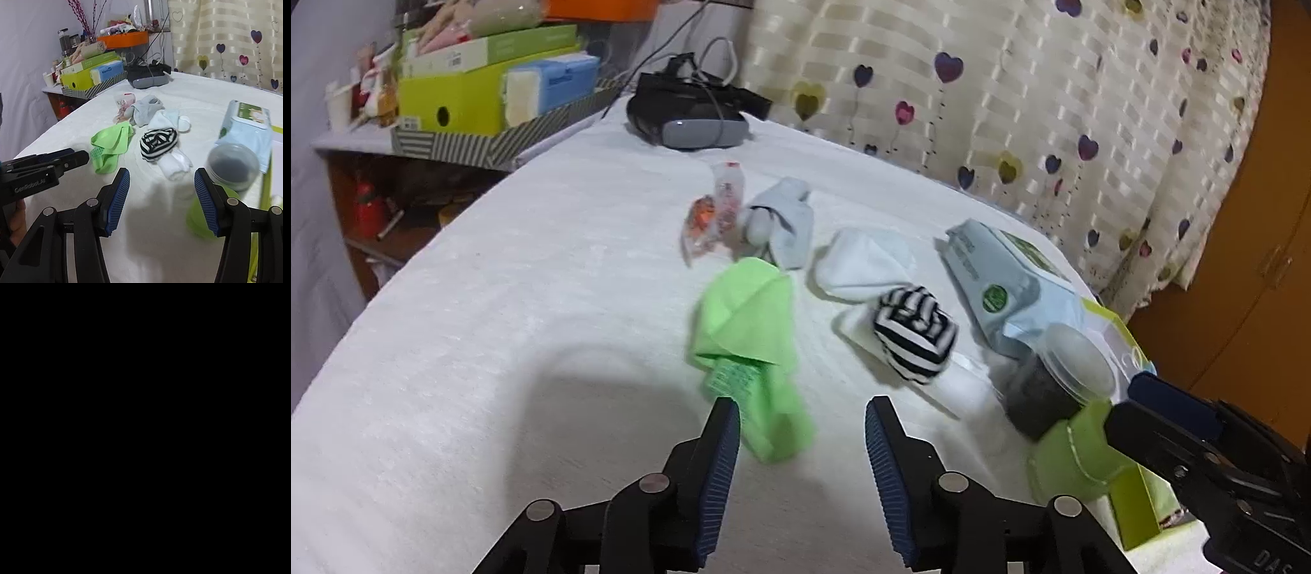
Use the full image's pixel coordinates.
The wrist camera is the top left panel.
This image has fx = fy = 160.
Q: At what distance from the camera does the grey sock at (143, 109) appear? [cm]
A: 32.5 cm.
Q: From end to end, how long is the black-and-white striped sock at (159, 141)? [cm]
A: 6.1 cm.
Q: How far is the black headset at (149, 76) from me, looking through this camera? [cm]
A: 50.1 cm.
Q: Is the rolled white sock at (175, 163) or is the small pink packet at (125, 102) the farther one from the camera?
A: The small pink packet.
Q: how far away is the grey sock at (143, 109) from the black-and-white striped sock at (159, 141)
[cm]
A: 11.4 cm.
